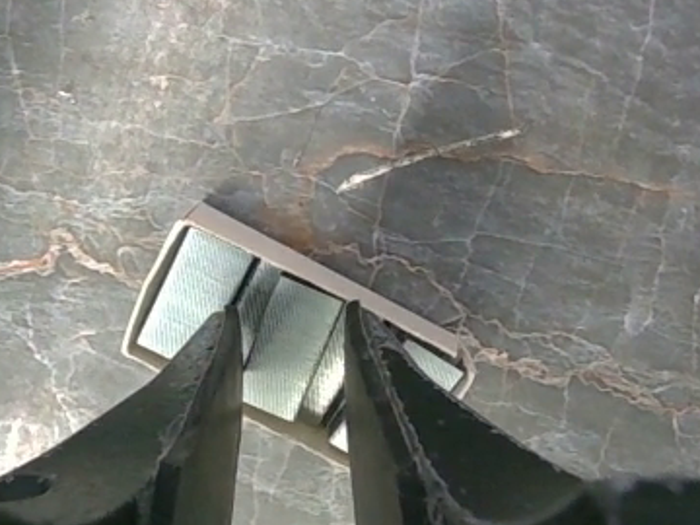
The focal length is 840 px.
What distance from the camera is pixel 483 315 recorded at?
15.9cm

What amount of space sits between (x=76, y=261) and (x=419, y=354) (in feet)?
0.228

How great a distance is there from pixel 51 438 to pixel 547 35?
130 millimetres

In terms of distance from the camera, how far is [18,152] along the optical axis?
158mm

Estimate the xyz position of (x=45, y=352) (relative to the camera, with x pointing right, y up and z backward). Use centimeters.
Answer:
(-6.4, -1.9, -17.2)

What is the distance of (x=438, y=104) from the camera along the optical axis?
0.146m

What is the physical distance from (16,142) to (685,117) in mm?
121

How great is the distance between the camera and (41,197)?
16.1cm

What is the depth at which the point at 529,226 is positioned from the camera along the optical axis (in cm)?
15.2

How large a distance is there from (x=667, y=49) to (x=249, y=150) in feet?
0.239

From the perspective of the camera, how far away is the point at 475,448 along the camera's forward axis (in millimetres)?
87

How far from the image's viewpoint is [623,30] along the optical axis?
13.9 cm

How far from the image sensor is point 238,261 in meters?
0.154

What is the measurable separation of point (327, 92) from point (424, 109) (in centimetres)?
1.7

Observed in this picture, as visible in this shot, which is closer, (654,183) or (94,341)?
(654,183)

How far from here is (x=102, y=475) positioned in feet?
0.250

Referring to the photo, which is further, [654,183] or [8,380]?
[8,380]

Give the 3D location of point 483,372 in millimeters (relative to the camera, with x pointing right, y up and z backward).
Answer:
(25, -21, -163)

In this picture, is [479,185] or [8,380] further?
[8,380]

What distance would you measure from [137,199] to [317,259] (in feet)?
0.119

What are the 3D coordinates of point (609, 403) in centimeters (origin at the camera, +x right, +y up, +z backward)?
(4.8, -2.6, -16.2)
